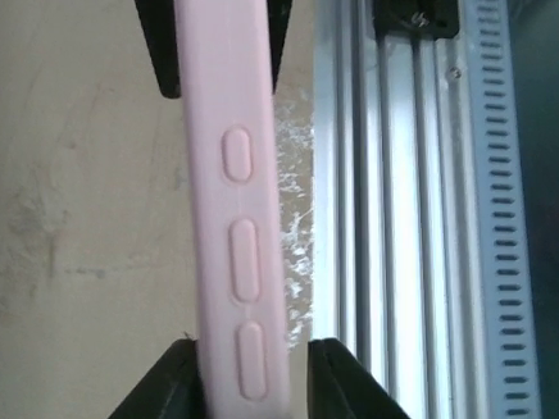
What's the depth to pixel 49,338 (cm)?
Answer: 31.2 cm
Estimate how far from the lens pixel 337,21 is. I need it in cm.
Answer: 39.5 cm
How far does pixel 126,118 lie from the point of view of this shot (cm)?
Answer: 34.5 cm
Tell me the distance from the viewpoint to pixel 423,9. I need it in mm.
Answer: 404 mm
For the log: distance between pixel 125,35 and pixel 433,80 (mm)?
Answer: 243 mm
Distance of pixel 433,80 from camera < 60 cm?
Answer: yes
